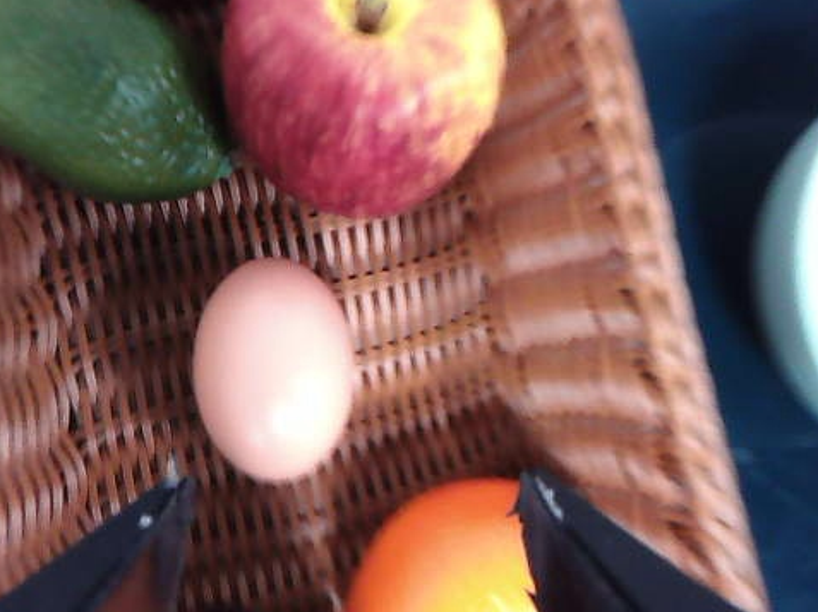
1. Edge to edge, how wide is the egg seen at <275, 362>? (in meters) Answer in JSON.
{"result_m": 0.042}
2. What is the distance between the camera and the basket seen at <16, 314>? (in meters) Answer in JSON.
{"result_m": 0.211}
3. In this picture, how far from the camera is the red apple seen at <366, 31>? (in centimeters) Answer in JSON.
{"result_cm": 17.0}
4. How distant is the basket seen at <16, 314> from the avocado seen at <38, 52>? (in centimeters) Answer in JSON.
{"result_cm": 7.2}
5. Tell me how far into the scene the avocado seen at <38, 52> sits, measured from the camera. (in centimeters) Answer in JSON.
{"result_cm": 17.4}
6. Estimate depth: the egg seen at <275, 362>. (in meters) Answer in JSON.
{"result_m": 0.194}
